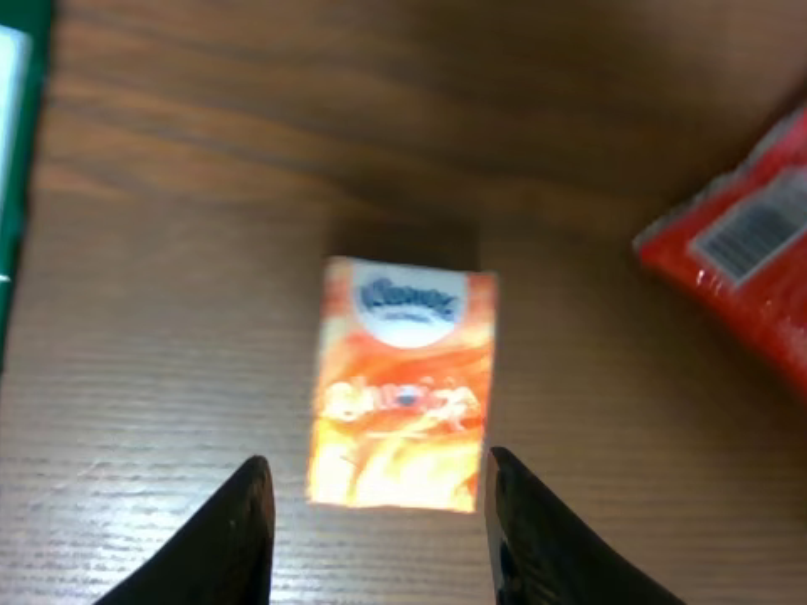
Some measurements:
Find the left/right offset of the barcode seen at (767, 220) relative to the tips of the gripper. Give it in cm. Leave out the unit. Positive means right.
13.4
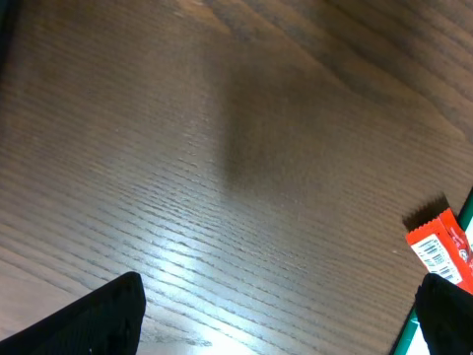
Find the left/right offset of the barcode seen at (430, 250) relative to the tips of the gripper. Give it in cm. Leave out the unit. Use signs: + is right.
9.2
